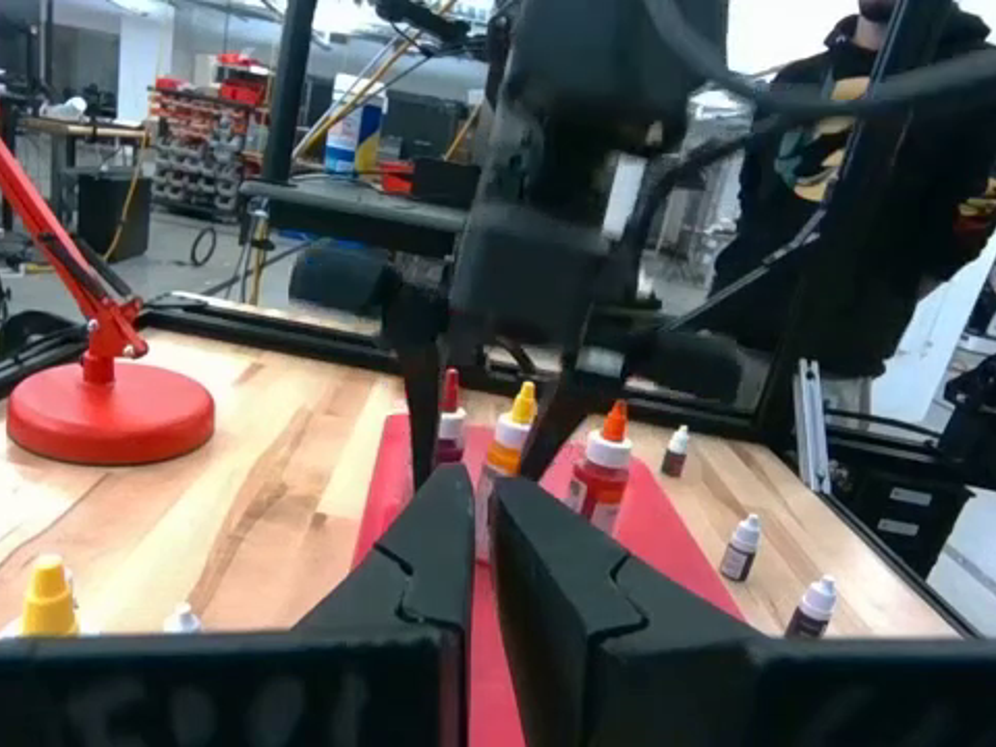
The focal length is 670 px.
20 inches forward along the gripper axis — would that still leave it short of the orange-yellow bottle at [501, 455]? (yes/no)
no

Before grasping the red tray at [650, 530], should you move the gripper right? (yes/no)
yes

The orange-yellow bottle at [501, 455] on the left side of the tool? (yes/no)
no

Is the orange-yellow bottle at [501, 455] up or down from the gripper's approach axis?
down

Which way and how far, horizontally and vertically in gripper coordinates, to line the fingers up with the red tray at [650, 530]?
right 5.8 inches, down 8.2 inches

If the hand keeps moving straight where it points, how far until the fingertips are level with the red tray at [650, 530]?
12.4 inches

